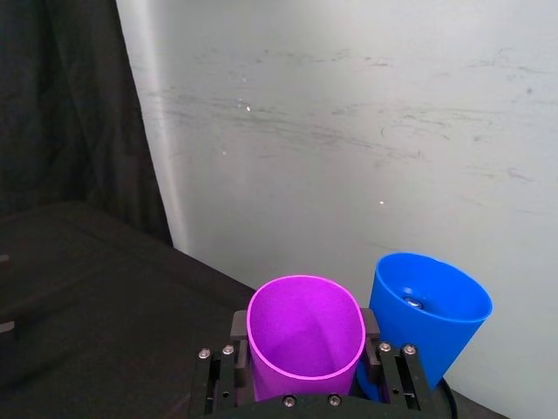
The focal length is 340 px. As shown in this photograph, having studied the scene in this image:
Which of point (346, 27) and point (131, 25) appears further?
point (131, 25)

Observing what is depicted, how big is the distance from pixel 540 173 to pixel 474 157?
8.5 centimetres

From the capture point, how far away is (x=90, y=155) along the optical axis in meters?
0.836

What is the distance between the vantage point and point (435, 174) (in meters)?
0.559

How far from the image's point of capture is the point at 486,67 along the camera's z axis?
1.536 feet

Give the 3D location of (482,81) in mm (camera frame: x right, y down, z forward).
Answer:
(286, -180, 477)

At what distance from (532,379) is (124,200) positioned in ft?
3.193

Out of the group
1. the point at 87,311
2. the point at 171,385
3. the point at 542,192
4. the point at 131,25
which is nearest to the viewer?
the point at 171,385

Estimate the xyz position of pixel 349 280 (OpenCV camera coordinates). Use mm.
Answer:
(155, 154, 751)

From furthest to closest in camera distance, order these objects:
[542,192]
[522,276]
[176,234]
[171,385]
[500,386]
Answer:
[176,234]
[500,386]
[522,276]
[542,192]
[171,385]

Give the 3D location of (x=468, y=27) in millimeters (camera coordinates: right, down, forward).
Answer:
(260, -250, 465)

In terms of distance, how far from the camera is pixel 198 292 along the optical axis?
46.7 centimetres

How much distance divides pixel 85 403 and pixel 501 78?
2.036ft

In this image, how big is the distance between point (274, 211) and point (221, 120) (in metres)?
0.250

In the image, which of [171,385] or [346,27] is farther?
[346,27]

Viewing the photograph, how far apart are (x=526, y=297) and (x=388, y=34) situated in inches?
18.43

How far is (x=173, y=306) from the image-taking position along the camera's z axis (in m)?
0.441

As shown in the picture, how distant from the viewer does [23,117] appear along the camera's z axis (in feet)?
2.290

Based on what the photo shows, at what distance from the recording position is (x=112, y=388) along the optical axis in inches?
13.10

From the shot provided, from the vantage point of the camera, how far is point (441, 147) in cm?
54.0

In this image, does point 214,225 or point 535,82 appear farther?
point 214,225

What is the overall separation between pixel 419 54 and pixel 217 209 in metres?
0.622

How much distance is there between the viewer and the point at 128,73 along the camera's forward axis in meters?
0.811
